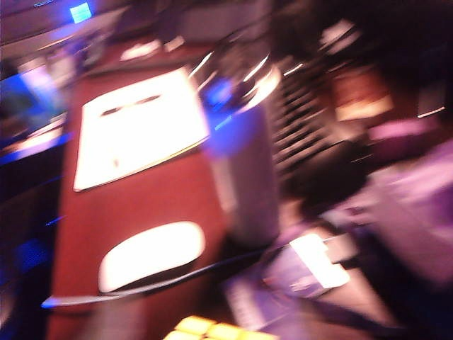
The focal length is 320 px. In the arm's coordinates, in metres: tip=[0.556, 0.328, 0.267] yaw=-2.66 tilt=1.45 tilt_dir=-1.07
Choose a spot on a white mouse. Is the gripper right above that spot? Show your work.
White mouse: pixel (165, 247)
Going straight down, the gripper lands: below the image
Offset right in the image: about -0.109 m
Offset up in the image: about 0.181 m
Image right, in the arm's axes = (cos(yaw), sin(yaw)) = (cos(-2.66), sin(-2.66)) = (-0.886, -0.463)
Image up, in the arm's axes = (-sin(yaw), cos(yaw)) = (0.463, -0.886)
Move = offset right * image right + offset up * image up = -0.109 * (-0.886, -0.463) + 0.181 * (0.463, -0.886) = (0.180, -0.110) m
Goal = tip + move = (0.556, 0.328) + (0.180, -0.110) = (0.736, 0.218) m
Length of the move = sqrt(0.180^2 + (-0.110)^2) = 0.211 m
Lined up (within 0.02 m)? 0.211 >= 0.02, so no
